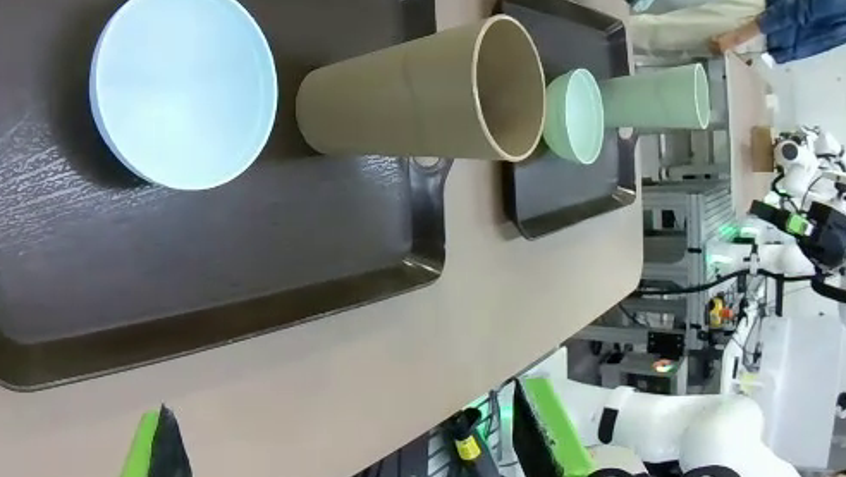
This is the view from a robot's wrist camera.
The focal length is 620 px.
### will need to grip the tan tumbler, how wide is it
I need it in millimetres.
71

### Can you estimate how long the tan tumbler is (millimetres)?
170

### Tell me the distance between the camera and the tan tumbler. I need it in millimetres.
339

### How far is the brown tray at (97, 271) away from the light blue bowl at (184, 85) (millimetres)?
119

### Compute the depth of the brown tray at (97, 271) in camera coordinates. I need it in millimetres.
328

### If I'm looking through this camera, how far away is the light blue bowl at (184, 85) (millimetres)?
345

